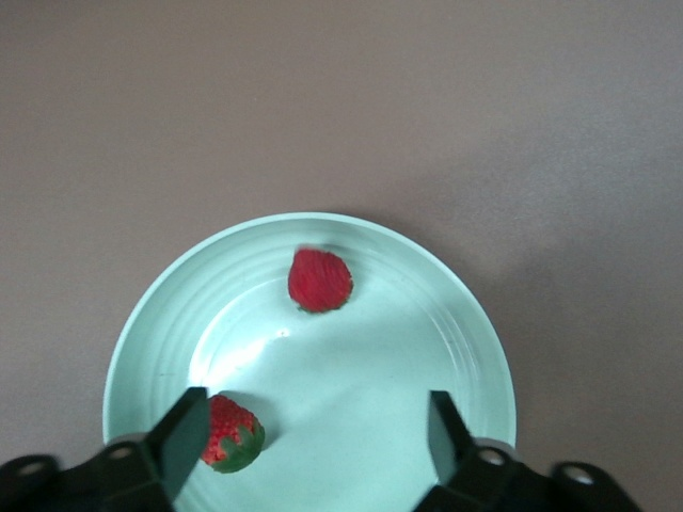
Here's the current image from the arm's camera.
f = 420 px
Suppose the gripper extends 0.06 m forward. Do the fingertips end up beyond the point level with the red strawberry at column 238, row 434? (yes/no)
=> Yes.
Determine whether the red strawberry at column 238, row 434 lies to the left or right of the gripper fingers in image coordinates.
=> Left.
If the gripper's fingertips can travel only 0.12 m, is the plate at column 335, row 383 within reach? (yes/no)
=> Yes.
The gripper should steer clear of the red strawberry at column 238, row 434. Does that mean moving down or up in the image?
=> Up.
